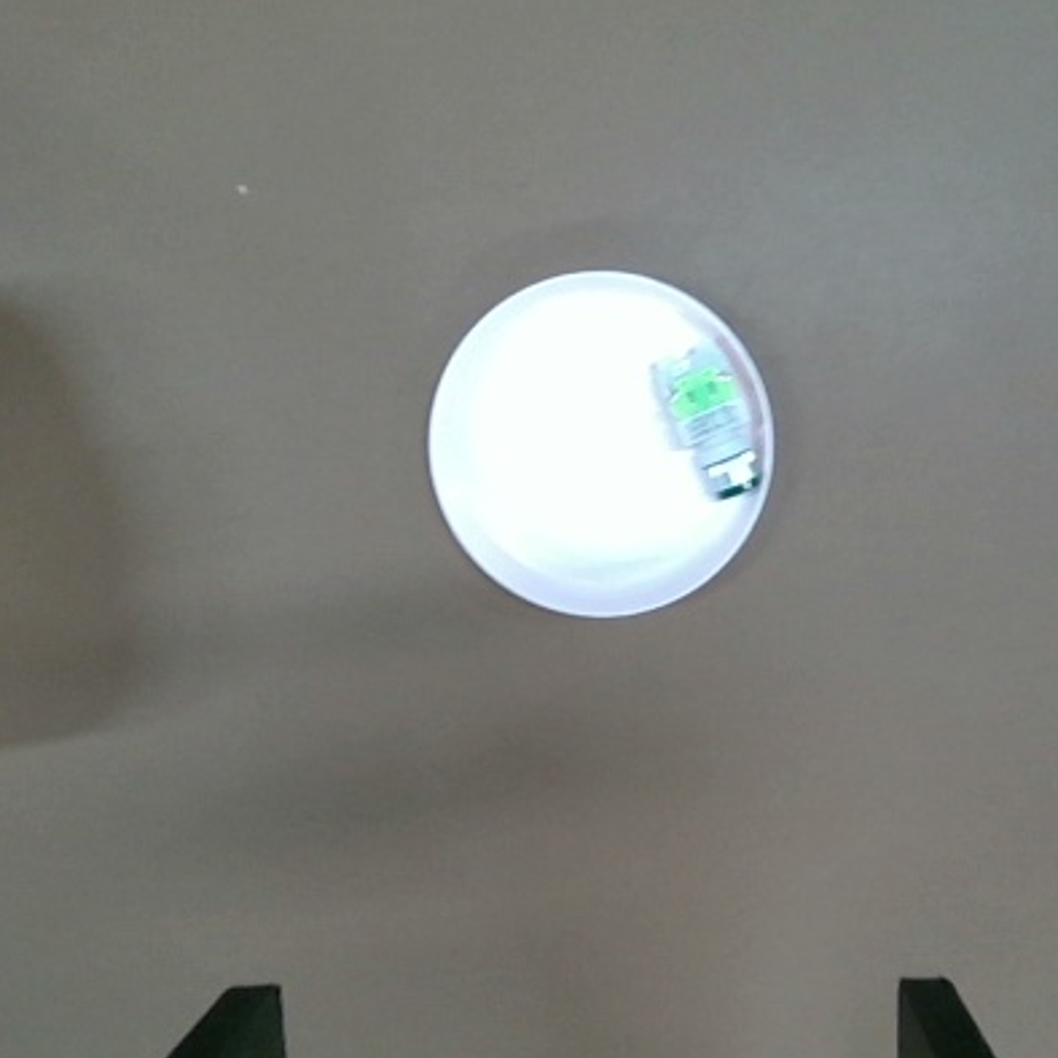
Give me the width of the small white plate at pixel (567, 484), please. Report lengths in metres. 0.184
